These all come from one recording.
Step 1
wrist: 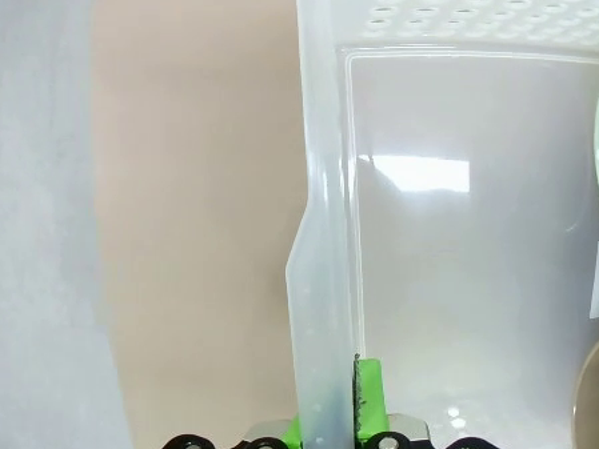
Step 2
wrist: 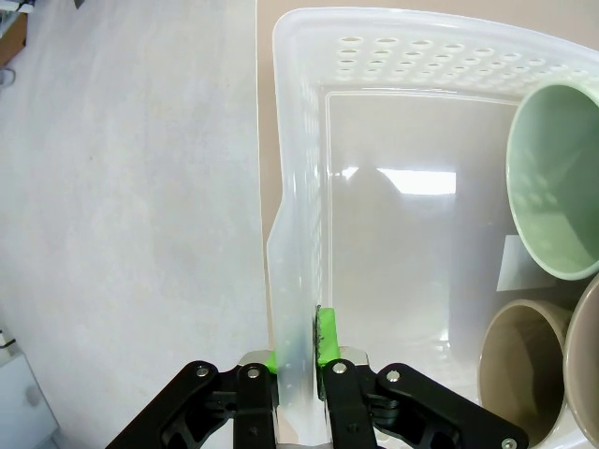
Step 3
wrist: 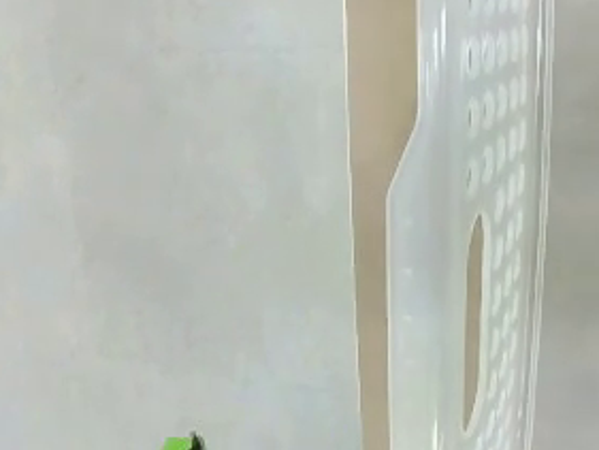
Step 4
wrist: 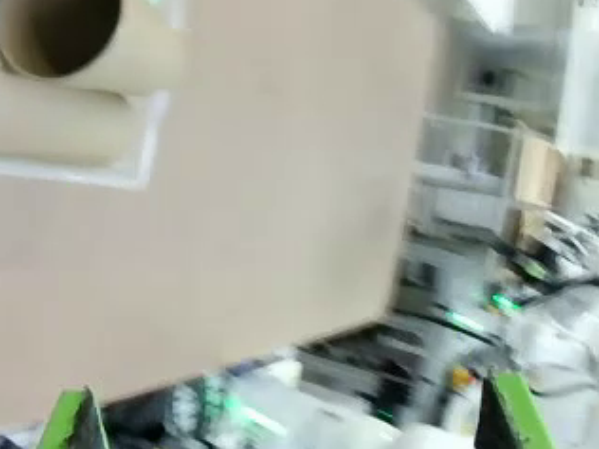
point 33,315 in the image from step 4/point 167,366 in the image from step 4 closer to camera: Point 33,315 in the image from step 4.
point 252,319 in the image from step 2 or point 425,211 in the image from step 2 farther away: Point 252,319 in the image from step 2.
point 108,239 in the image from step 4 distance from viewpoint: 621 millimeters.
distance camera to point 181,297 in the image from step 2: 1394 millimeters.
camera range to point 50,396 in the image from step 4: 589 millimeters.
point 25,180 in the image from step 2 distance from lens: 1552 millimeters.
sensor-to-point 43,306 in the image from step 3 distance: 1519 millimeters.
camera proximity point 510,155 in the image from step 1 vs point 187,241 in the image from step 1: Point 510,155 in the image from step 1.
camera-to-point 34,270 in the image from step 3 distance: 1498 millimeters.
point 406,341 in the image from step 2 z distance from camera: 251 millimeters.
